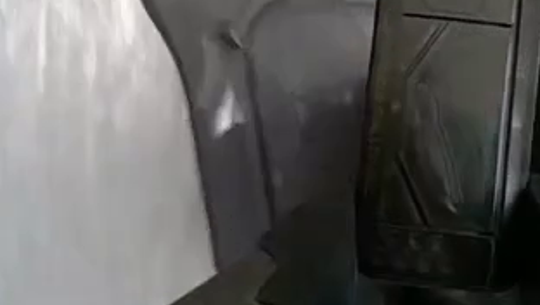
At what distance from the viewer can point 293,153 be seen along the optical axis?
187 millimetres

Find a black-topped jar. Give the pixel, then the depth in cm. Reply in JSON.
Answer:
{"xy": [443, 116], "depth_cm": 9.4}

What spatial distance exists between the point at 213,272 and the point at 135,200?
0.04m

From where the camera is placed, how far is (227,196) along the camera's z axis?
0.630 ft

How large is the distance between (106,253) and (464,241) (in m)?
0.14

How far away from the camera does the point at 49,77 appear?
0.20 meters

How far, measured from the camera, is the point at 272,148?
0.19 m

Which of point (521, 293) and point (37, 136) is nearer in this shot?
point (521, 293)

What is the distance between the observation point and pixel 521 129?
0.299 feet

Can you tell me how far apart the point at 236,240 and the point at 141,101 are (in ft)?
0.18

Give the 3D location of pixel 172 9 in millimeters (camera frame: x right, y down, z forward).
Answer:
(-32, -48, 193)

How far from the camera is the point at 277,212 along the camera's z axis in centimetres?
18.9

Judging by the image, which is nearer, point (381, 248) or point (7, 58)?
point (381, 248)

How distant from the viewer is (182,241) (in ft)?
0.64

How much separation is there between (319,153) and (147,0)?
0.08 meters

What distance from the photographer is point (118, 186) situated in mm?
197

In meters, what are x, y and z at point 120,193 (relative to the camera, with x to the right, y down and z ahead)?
(-0.047, 0.013, 0.197)
